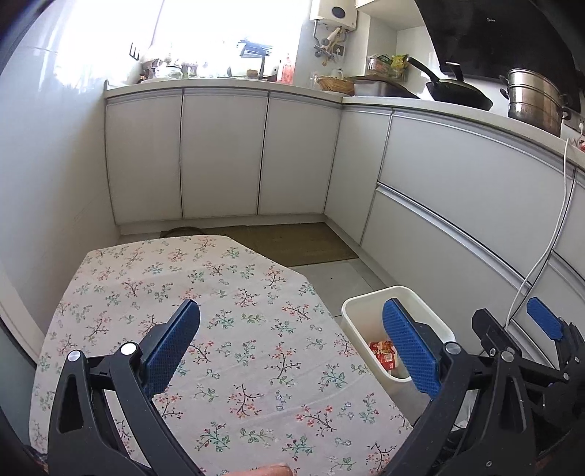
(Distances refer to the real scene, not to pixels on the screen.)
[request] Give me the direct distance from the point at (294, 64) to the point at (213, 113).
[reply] approximately 90.6 centimetres
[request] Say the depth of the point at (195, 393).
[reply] approximately 24.5 centimetres
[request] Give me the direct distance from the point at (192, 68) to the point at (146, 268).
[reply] approximately 146.6 centimetres
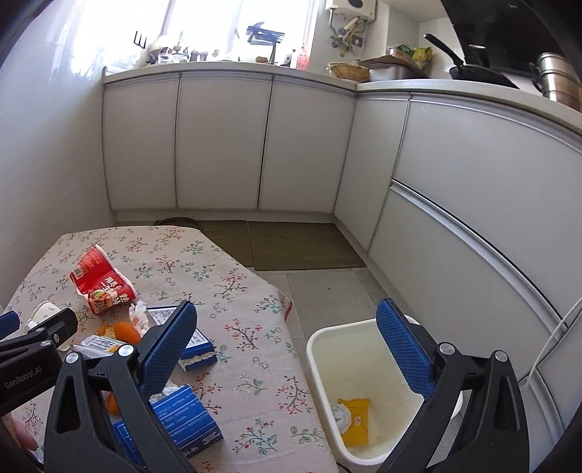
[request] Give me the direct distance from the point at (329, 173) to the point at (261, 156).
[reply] approximately 34.3 centimetres
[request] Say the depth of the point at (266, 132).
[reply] approximately 90.3 centimetres
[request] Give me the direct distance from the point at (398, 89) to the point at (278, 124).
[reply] approximately 53.0 centimetres
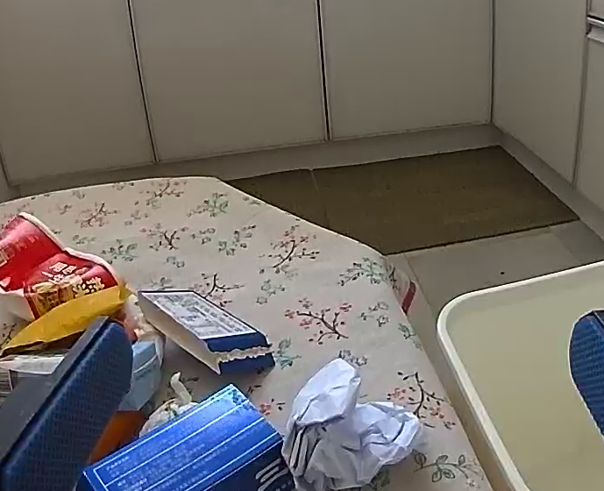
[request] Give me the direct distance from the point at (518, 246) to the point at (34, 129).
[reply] approximately 108.2 centimetres
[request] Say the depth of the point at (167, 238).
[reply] approximately 55.4 centimetres
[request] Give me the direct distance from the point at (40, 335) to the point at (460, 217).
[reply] approximately 85.5 centimetres
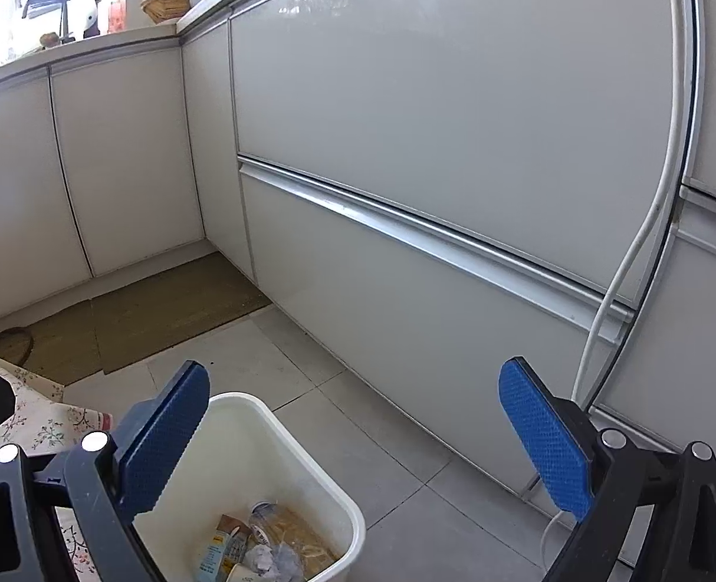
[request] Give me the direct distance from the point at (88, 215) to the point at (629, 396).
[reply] approximately 120.6 centimetres
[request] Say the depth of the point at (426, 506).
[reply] approximately 49.6 centimetres
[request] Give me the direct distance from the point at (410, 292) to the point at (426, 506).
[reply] approximately 34.8 centimetres
